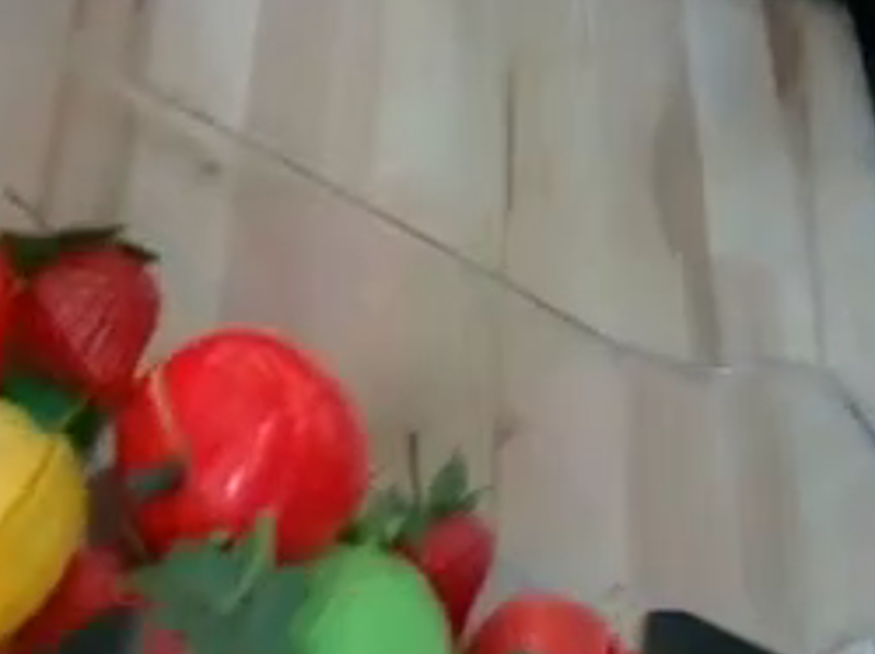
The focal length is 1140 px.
Prompt: Teleop here, how wide is the red toy strawberry located at 85,330 so I can set the jaws, in inches? Number only.
Response: 1.3

